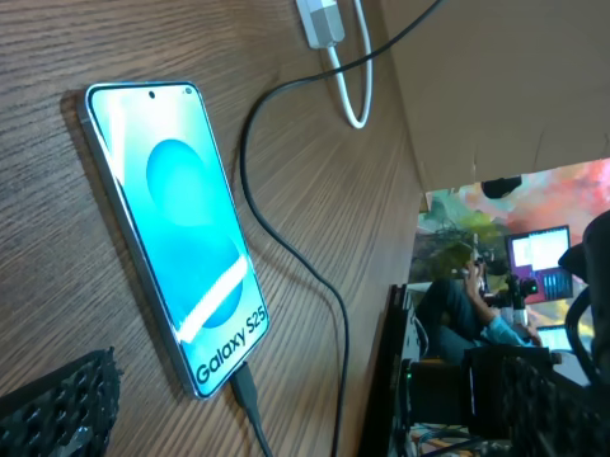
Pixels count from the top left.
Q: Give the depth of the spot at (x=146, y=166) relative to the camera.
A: roughly 17.8 centimetres
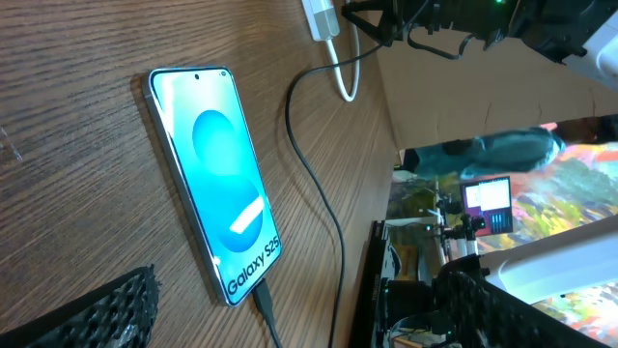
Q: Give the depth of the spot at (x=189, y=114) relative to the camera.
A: roughly 17.8 centimetres
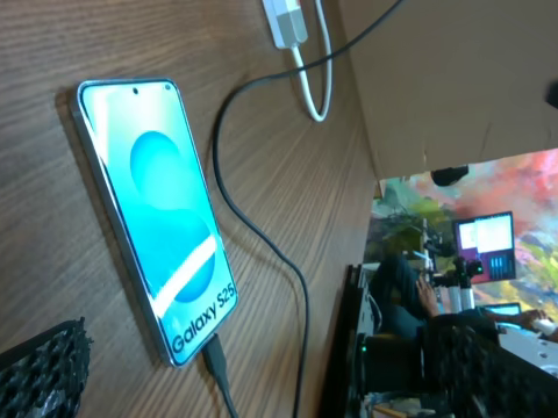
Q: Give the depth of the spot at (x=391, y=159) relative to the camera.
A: roughly 86.2 centimetres
